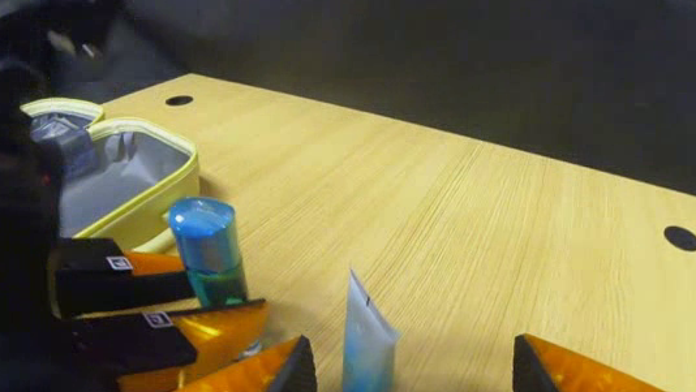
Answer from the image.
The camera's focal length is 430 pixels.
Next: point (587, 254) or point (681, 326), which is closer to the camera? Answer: point (681, 326)
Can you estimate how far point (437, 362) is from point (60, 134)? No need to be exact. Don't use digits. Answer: sixty centimetres
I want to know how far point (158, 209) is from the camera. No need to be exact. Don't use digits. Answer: thirty-six centimetres
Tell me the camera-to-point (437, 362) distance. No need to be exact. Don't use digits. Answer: twenty-nine centimetres
